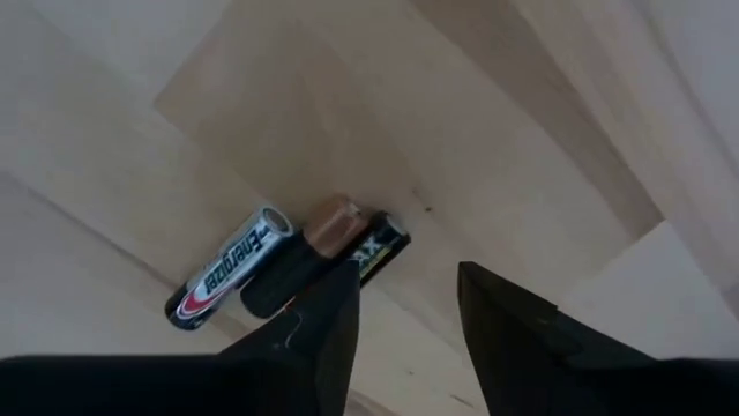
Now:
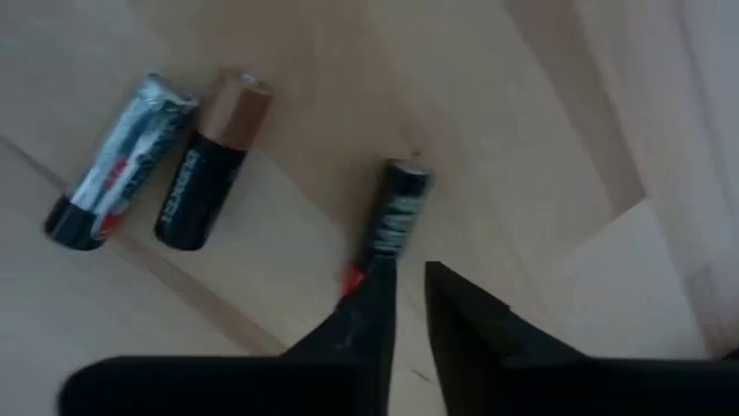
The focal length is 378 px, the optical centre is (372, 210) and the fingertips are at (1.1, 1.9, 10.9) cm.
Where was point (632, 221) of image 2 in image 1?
[654, 242]
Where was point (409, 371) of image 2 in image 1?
[448, 396]
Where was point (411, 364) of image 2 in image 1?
[451, 391]
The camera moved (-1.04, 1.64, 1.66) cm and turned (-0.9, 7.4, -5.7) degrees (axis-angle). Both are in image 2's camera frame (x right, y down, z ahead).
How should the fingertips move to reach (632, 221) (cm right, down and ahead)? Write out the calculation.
Match in image 1: (654, 242)
Lens distortion: small
Corrected for the turn = (654, 242) rotated by (0.9, -7.4, 5.7) degrees = (580, 257)
Disparity in x = 580 − 632 = -52 px
Pixels from centre = 580 − 372 = 208 px
Depth = (focal length × move right − pixels from centre × move ahead) / disparity = (378 × (-1.04) − 208 × 1.66) / (-52) = (-393.12 − 345.28) / (-52) = -738.4 / (-52) = 14.2 cm
Right of the camera = (x − centre x) × depth / focal length = (632 − 372) × 14.2 / 378 = 9.8 cm
Down from the camera = (y − centre y) × depth / focal length = (221 − 210) × 14.2 / 378 = 0.4 cm
From the fingertips = (right, down, depth) − fingertips = (9.8, 0.4, 14.2) − (1.1, 1.9, 10.9) = (8.7, -1.5, 3.3) cm
Between the fingers? no
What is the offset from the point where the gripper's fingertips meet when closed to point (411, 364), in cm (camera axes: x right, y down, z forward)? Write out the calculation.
Match in image 1: (451, 391)
Lens distortion: small
Corrected for the turn = (451, 391) rotated by (0.9, -7.4, 5.7) degrees = (383, 385)
Disparity in x = 383 − 411 = -28 px
Pixels from centre = 383 − 372 = 11 px
Depth = (focal length × move right − pixels from centre × move ahead) / disparity = (378 × (-1.04) − 11 × 1.66) / (-28) = (-393.12 − 18.26) / (-28) = -411.38 / (-28) = 14.7 cm
Right of the camera = (x − centre x) × depth / focal length = (411 − 372) × 14.7 / 378 = 1.5 cm
Down from the camera = (y − centre y) × depth / focal length = (364 − 210) × 14.7 / 378 = 6.0 cm
From the fingertips = (right, down, depth) − fingertips = (1.5, 6.0, 14.7) − (1.1, 1.9, 10.9) = (0.4, 4.1, 3.8) cm
Between the fingers? no
